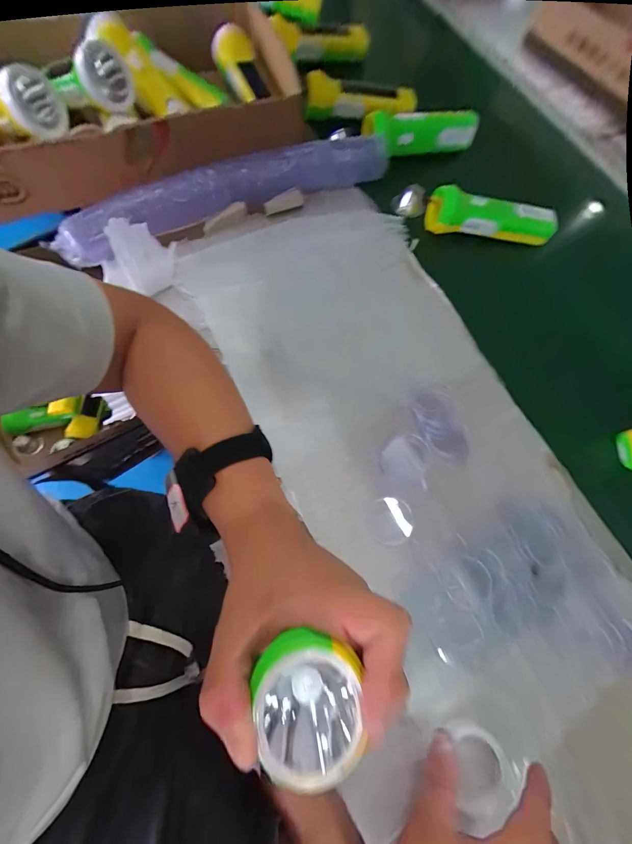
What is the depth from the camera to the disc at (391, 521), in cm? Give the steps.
Opposite edges: (390, 496), (390, 546)
True size across the line of sight ≈ 4.8 cm
Apparent size = 546 − 496 = 50 px
Focal length ≈ 310 px
Depth = focal length × true size / apparent size = 310 × 4.8 / 50 = 29.8 cm
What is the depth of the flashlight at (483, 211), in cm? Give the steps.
Opposite edges: (426, 207), (558, 223)
True size across the line of sight ≈ 17.2 cm
Apparent size = √((558 − 426)² + (223 − 207)²) = 133 px
Depth = focal length × true size / apparent size = 310 × 17.2 / 133 = 40.1 cm
